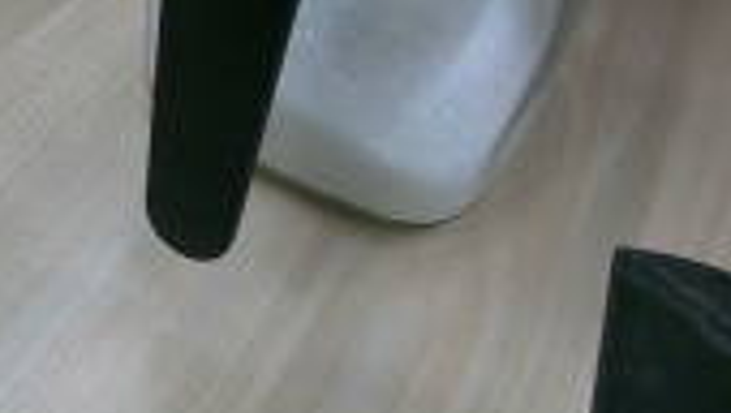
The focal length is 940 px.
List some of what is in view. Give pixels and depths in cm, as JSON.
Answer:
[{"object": "black handle", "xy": [217, 70], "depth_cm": 12.6}]

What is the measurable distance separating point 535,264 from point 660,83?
66 mm

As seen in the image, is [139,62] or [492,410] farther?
[139,62]

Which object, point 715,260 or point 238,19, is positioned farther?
point 715,260

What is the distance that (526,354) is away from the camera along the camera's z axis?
0.172 metres

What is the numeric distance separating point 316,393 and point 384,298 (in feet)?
0.080

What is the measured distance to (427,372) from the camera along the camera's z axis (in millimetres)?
165

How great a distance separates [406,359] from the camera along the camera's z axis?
6.54 inches

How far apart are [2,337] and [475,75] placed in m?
0.090

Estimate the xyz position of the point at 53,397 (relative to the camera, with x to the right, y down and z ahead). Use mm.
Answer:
(-51, 32, 147)

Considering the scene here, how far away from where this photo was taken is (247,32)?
0.121m

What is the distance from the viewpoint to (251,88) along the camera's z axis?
0.413 feet

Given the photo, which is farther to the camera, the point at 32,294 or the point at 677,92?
the point at 677,92

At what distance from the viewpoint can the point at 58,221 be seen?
0.169 meters

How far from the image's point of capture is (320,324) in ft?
0.548

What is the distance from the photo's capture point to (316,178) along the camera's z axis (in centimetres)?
17.7

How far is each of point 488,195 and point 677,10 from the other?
85 millimetres

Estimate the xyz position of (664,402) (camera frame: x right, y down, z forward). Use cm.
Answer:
(2.7, 1.8, 9.3)
